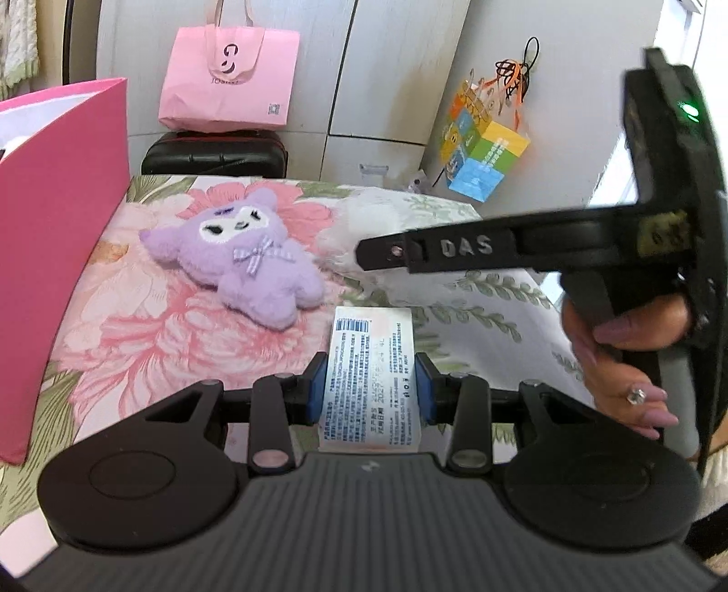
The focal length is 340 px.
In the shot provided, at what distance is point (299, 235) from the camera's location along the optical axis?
0.880ft

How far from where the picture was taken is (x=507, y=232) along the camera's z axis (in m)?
0.103

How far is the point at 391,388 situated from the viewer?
5.23 inches

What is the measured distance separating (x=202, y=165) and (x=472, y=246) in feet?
2.388

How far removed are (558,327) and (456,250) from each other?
0.205 m

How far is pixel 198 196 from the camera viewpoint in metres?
0.279

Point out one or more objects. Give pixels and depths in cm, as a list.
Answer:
- printed label (371, 359): 14.4 cm
- purple plush toy (245, 259): 18.8 cm
- colourful gift bag (482, 145): 64.4 cm
- floral bedspread (159, 337): 16.5 cm
- puff (346, 227): 19.9 cm

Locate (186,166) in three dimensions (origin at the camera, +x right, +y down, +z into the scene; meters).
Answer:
(-0.404, -0.256, 0.653)

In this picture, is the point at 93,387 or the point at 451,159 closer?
the point at 93,387

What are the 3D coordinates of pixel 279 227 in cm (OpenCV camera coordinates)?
(-5.5, -3.4, 20.5)

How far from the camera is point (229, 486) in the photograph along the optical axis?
0.050m

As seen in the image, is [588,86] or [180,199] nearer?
[180,199]

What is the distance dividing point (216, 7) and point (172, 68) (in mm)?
205

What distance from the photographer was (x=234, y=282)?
0.185 metres

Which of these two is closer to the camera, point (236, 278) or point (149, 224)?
point (236, 278)

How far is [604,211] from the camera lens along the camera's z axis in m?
0.088

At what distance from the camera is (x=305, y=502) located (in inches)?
1.94

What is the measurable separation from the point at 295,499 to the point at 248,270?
6.01 inches
